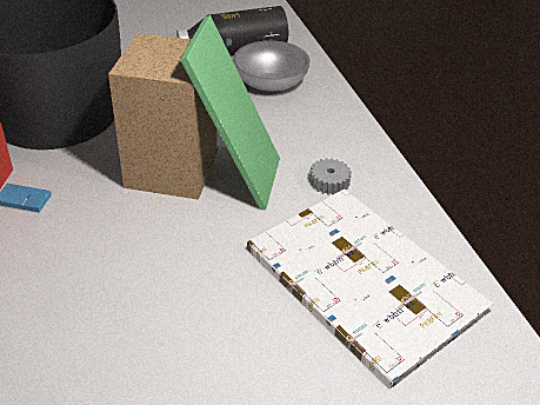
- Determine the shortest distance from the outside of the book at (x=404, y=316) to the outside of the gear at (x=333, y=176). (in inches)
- about 0.2 in
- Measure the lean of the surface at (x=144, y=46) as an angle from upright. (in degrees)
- about 90 deg
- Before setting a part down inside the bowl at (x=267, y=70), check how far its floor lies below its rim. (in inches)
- about 1.4 in
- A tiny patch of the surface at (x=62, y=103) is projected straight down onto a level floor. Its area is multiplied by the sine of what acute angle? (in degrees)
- about 5 deg
